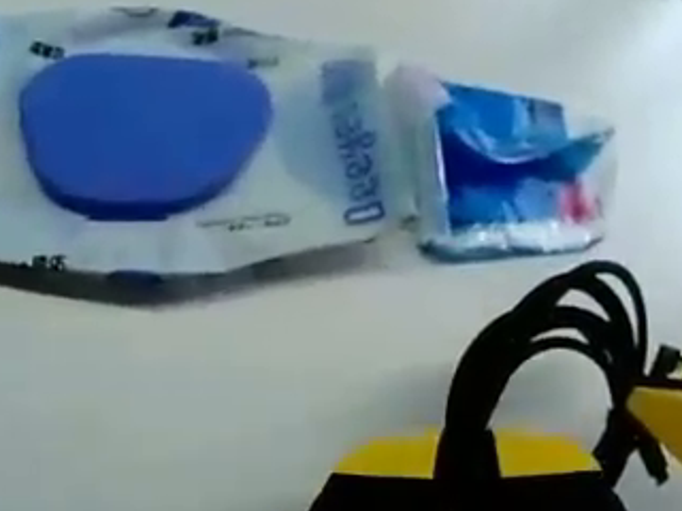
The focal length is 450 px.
### From the viewpoint of this shot, is the spot at x=156, y=173 under 0.21 metres away?
Yep

### Compute the depth of the spot at x=139, y=101 in camera coordinates. (Unit: m)
0.160

### Let me check the distance from the spot at x=642, y=505 to the spot at x=156, y=173. (Unit: m)
0.290

### Give me the range from the camera to the spot at x=642, y=505. (Unit: m)
0.186

